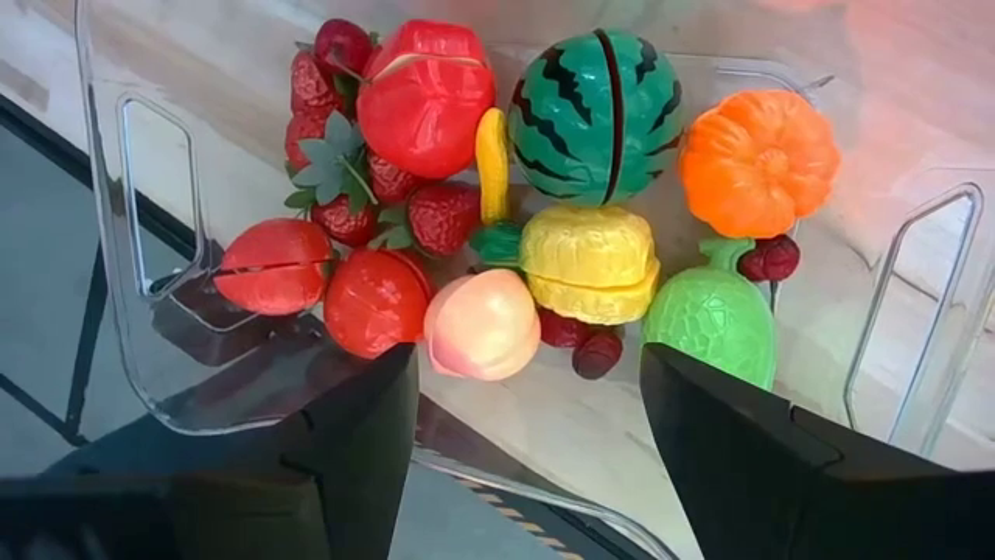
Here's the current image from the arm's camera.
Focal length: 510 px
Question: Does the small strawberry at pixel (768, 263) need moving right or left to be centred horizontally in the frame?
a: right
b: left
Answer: b

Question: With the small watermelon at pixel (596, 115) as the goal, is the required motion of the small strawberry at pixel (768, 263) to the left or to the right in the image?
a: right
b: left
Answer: b

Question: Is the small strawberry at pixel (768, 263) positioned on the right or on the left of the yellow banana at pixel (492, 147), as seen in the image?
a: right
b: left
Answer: a

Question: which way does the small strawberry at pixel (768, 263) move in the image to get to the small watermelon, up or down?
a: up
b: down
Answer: a

